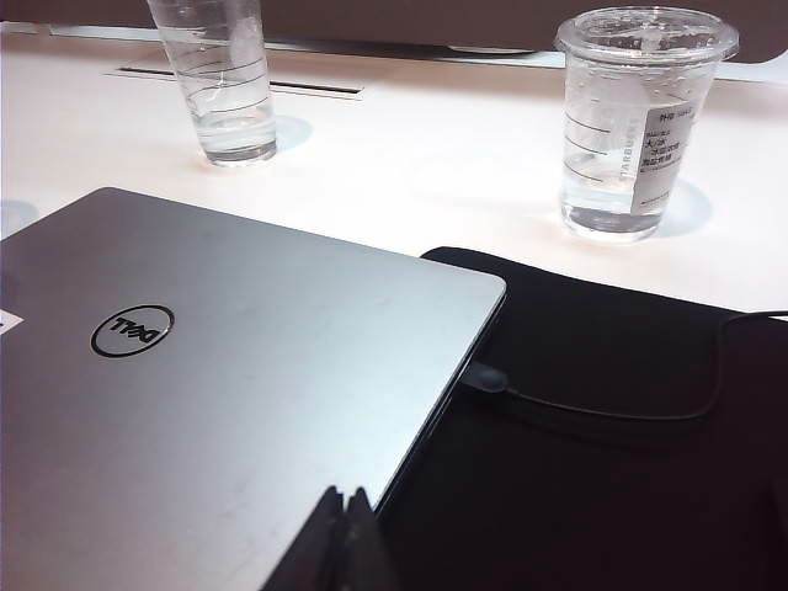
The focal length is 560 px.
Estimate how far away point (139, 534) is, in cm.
19.7
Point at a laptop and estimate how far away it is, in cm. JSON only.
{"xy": [209, 366], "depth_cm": 26.2}
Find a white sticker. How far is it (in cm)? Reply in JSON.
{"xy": [669, 123], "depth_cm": 31.4}
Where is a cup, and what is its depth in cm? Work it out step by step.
Pixel: (212, 37)
Edge pixels: (180, 84), (268, 73)
Span in pixels = √((268 - 180)² + (84 - 73)²) = 89 px
Real span ≈ 7.1 cm
Distance from the camera = focal length × real span / span in pixels = 560 × 7.1 / 89 = 44.7 cm
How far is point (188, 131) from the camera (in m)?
0.570
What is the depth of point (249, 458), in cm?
22.0
